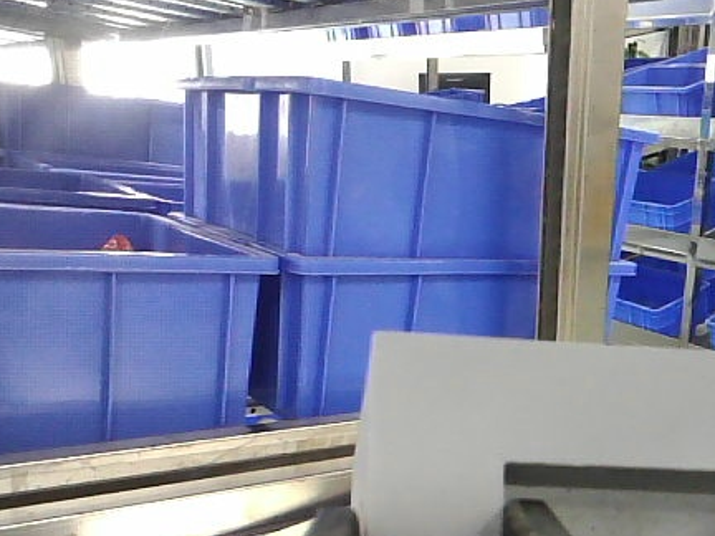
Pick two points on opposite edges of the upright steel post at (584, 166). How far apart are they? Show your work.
Actual span ≈ 6.8 cm
Edges: (545, 165), (614, 167)
Span in pixels = √((614 - 545)² + (167 - 165)²) = 69 px
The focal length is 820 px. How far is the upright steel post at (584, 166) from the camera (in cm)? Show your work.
Distance = focal length · actual span / span in pixels = 820 · 6.8 / 69 = 80.8 cm
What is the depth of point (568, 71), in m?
0.77
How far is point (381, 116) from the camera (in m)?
0.77
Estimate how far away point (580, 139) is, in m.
0.79
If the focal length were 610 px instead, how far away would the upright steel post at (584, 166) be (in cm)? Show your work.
Distance = focal length · actual span / span in pixels = 610 · 6.8 / 69 = 60.1 cm
